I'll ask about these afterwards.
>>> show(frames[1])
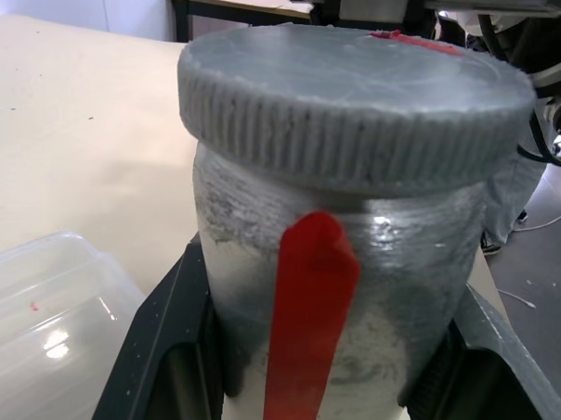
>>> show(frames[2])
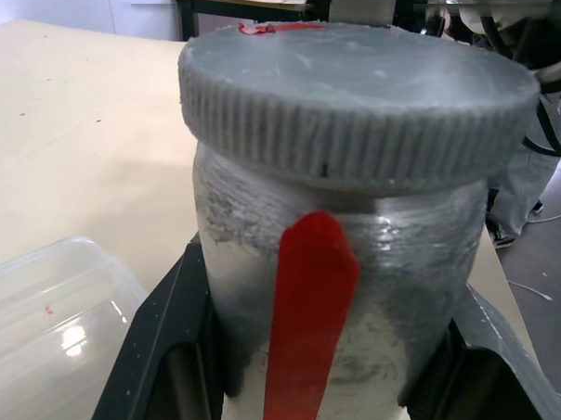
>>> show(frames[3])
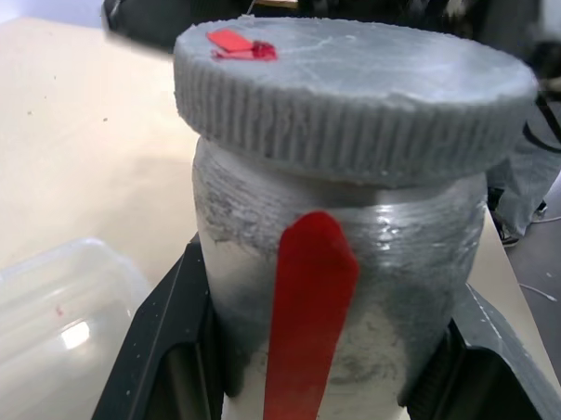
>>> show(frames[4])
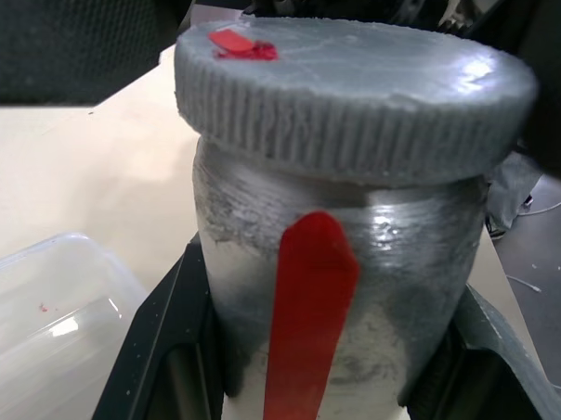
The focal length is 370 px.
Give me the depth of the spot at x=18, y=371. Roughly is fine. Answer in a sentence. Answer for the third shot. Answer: The photo places the spot at x=18, y=371 at a depth of 0.18 meters.
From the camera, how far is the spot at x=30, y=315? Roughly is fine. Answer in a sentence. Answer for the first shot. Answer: Judging by eye, the spot at x=30, y=315 is 0.20 meters from the camera.
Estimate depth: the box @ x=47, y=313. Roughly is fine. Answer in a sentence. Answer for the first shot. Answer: Looking through the camera, the box @ x=47, y=313 is about 0.20 meters away.
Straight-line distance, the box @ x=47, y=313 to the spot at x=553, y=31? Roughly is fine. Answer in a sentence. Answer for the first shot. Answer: The box @ x=47, y=313 and the spot at x=553, y=31 sit about 0.34 meters from each other.
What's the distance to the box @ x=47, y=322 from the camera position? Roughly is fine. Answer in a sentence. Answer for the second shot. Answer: The camera sees the box @ x=47, y=322 at a depth of 0.20 meters.
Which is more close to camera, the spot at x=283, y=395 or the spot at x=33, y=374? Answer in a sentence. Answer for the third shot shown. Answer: Between the spot at x=283, y=395 and the spot at x=33, y=374, the one that comes first in depth is the spot at x=283, y=395.
